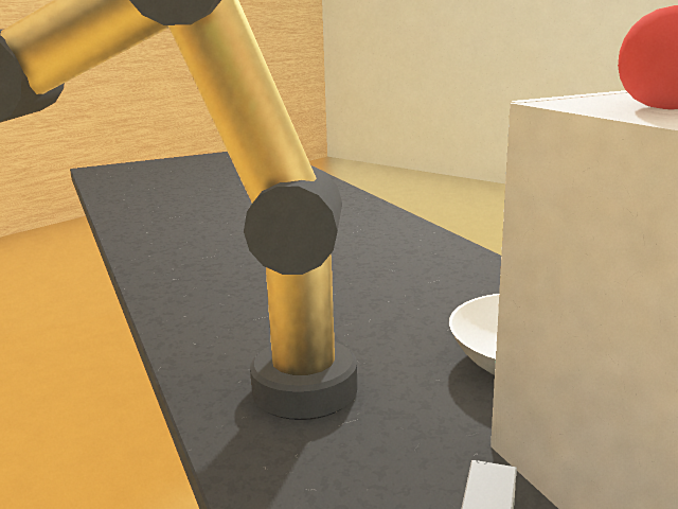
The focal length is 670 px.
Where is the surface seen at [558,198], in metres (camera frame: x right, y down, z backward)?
(0.140, -0.036, -0.429)

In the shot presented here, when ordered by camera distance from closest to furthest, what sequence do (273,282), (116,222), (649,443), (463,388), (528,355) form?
(649,443) < (528,355) < (273,282) < (463,388) < (116,222)

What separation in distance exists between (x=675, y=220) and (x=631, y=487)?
171 millimetres

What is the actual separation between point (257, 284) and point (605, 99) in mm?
545

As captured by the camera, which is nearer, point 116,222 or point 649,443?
point 649,443

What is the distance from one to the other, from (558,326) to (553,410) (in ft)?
0.211

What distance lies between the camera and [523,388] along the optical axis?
49.7cm

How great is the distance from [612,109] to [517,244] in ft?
0.363

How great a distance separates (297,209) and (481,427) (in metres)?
0.245

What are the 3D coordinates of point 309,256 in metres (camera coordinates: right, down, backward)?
(-0.024, 0.001, -0.548)

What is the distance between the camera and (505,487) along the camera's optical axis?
38.3 centimetres

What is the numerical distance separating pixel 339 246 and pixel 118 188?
0.634 m

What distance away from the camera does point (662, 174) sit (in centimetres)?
35.3

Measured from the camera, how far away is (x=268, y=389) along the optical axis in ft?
1.941

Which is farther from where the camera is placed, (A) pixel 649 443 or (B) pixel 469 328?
(B) pixel 469 328

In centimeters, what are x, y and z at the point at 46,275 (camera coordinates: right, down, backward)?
(-119.3, 8.4, -273.6)

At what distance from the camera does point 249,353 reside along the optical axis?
716 mm

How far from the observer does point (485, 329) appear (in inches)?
28.16

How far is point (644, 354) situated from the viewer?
0.384m

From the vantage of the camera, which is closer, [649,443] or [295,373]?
[649,443]

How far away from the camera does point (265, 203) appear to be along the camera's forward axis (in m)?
0.535

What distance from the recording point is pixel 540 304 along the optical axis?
1.518 ft

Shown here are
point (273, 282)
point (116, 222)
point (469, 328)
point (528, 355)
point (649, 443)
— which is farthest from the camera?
point (116, 222)
